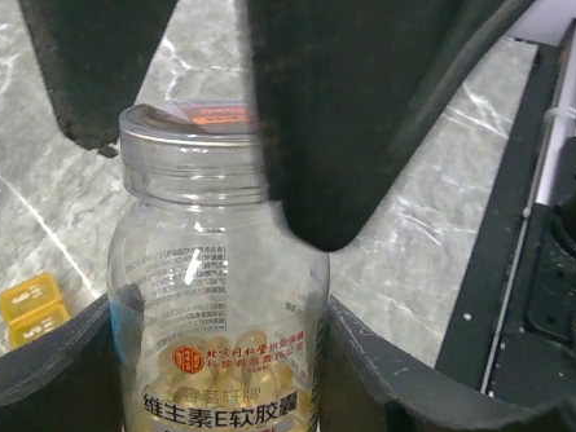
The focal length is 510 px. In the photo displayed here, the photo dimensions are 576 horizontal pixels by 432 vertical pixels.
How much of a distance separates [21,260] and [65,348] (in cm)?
34.3

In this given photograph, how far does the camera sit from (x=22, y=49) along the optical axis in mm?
551

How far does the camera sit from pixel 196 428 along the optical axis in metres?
0.102

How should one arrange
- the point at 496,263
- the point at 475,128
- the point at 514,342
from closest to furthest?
the point at 514,342, the point at 496,263, the point at 475,128

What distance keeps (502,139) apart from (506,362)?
21.7 centimetres

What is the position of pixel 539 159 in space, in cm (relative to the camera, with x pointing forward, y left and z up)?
(46.4, -22.0, 4.9)

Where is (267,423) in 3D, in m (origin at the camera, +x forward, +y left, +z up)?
(0.105, 0.004, -0.044)

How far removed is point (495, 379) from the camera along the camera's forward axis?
34.1 centimetres

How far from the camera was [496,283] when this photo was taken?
391 mm

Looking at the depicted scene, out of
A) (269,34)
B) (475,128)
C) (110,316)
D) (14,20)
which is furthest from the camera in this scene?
(14,20)

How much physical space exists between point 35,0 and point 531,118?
0.484m

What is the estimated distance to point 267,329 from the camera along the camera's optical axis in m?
0.101

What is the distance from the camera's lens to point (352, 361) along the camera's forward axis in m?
0.093

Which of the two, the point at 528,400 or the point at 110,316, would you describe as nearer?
the point at 110,316

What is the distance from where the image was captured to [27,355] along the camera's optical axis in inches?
3.46

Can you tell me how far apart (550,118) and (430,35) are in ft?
1.632

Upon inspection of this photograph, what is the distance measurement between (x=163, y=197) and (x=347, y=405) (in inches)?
2.08

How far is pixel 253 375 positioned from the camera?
0.101 m

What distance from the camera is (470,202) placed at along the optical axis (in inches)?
16.97

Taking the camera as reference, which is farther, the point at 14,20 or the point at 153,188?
the point at 14,20

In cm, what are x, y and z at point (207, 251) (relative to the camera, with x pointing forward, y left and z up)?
(9.6, 1.5, -0.7)

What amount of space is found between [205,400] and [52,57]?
8.2 centimetres

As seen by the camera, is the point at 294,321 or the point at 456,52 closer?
the point at 456,52
